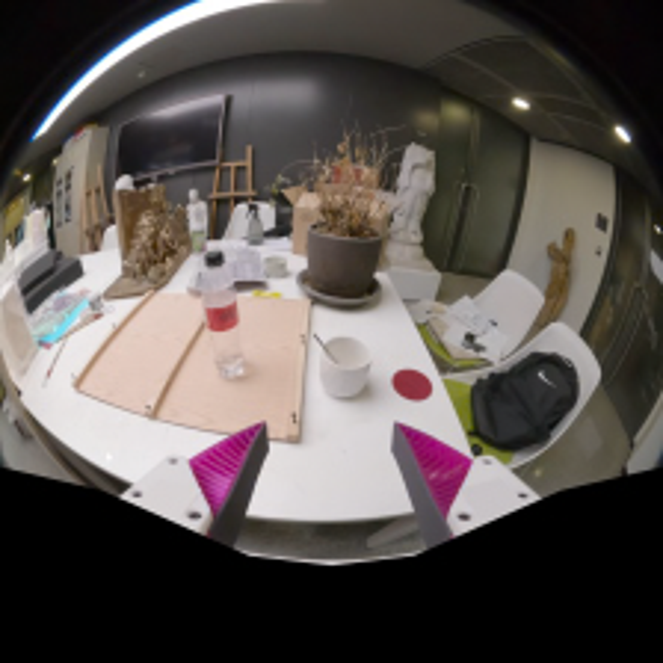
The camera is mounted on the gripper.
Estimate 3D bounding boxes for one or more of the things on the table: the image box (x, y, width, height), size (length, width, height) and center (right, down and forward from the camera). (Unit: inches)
white cup: [320, 337, 50, 63], [3.8, 3.4, 3.5], [1.0, 2.8, 18.8] in

